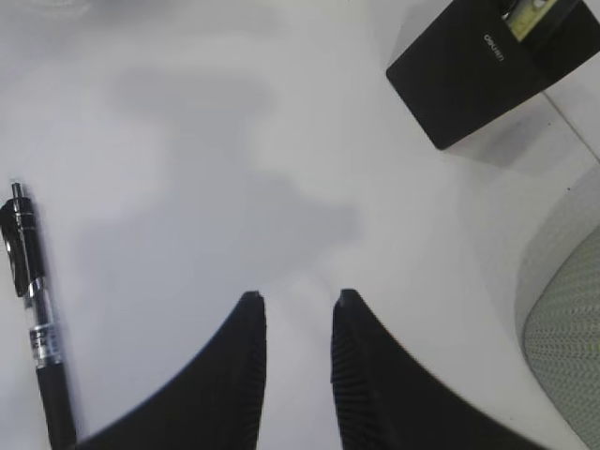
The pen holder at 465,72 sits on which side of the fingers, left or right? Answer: right
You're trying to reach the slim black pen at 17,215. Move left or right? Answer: left
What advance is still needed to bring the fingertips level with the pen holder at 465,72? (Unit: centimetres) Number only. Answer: 20.0
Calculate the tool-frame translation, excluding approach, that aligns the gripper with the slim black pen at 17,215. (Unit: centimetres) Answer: left by 13.8, down by 2.7
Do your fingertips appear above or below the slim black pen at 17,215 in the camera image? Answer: below
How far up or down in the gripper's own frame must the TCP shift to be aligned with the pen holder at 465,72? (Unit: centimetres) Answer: up by 2.9
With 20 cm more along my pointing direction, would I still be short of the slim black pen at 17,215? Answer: no
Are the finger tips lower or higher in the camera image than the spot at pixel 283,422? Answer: higher
